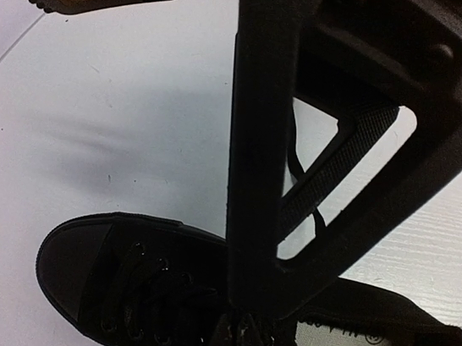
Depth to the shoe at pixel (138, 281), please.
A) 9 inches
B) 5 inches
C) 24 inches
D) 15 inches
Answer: B) 5 inches
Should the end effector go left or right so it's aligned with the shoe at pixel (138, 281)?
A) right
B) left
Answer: B) left
